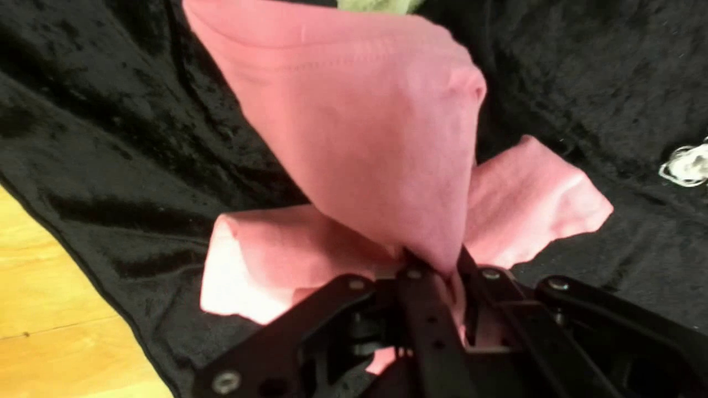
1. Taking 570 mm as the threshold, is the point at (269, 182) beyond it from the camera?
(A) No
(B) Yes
(A) No
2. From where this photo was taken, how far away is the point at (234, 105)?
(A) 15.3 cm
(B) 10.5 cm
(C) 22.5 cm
(C) 22.5 cm
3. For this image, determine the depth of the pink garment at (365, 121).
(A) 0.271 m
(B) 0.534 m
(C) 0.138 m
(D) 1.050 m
(C) 0.138 m
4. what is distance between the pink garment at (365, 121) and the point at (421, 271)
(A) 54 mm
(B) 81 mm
(A) 54 mm
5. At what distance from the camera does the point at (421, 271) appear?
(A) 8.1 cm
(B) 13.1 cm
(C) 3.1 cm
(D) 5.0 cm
(B) 13.1 cm
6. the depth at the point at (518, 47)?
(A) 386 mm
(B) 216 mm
(B) 216 mm
